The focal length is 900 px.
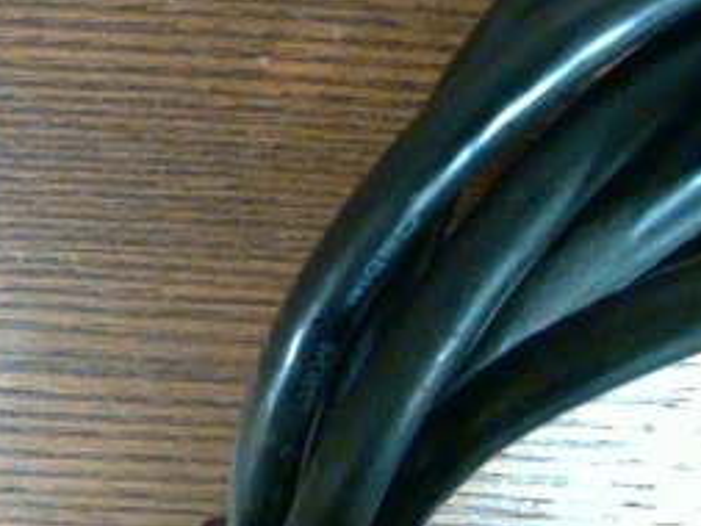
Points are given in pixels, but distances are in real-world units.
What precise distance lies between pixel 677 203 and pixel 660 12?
1.5 centimetres

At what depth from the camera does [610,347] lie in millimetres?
73

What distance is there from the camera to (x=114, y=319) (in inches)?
3.65

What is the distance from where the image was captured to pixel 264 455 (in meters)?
0.078

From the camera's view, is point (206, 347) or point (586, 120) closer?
point (586, 120)

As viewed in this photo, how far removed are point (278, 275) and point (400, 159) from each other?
0.024 meters

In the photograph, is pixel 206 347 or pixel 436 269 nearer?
pixel 436 269

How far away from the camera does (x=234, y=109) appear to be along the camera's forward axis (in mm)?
87

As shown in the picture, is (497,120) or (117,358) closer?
(497,120)

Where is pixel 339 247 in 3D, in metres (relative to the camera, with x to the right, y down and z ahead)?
(-0.001, -0.001, 0.074)

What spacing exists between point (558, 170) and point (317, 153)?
0.026m

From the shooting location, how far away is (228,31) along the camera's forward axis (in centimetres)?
8.5

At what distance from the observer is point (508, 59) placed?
2.79 inches

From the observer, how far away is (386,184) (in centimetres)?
7.3

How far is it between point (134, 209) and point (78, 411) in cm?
2.3

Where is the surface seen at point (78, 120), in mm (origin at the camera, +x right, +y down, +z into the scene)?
(-26, -14, 87)

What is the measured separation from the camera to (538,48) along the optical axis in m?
0.070

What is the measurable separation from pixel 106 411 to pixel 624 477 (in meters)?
0.057

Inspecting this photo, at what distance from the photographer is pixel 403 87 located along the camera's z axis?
0.284 feet

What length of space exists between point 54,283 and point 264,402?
2.9 centimetres

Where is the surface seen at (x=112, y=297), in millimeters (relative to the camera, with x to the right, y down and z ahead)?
(-25, 4, 92)
